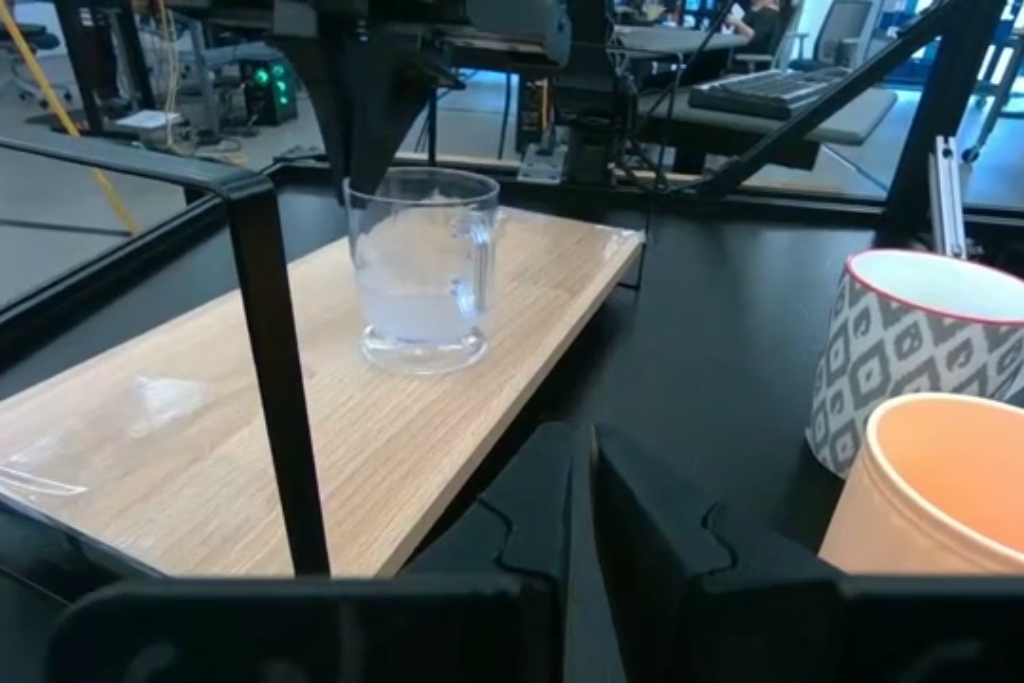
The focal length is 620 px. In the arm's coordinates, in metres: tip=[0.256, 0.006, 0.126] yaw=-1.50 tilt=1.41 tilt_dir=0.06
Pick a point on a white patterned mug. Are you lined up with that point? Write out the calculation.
White patterned mug: pixel (947, 325)
Spot straight below the gripper: below the image
Error right in the image ≈ 0.165 m
Error up in the image ≈ 0.137 m
Image right, in the arm's axes = (cos(yaw), sin(yaw)) = (cos(-1.50), sin(-1.50)) = (0.071, -0.997)
Image up, in the arm's axes = (-sin(yaw), cos(yaw)) = (0.997, 0.071)
Move = error right × image right + error up × image up = 0.165 × (0.071, -0.997) + 0.137 × (0.997, 0.071) = (0.148, -0.155) m
Target = tip + move = (0.256, 0.006) + (0.148, -0.155) = (0.404, -0.149) m
Length of the move = √(0.148² + (-0.155)²) = 0.214 m
Lined up (within 0.02 m)? 0.214 ≥ 0.02, so no
